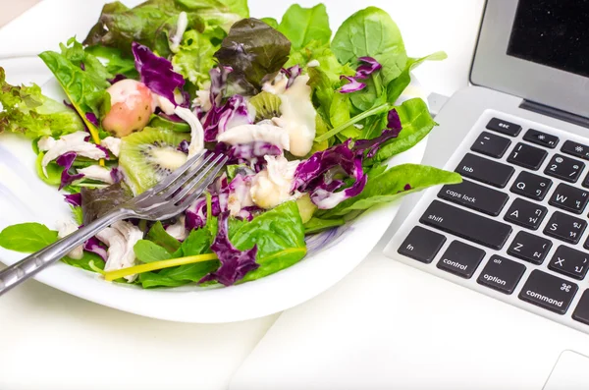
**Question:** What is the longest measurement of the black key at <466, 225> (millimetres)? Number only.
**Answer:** 39

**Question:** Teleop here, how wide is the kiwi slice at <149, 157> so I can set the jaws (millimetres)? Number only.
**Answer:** 35

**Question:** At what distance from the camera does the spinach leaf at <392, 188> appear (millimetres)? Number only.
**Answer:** 463

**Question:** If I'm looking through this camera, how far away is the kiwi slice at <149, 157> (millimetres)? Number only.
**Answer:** 513

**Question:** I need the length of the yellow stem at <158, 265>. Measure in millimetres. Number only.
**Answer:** 48

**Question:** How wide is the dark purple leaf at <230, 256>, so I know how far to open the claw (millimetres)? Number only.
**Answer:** 25

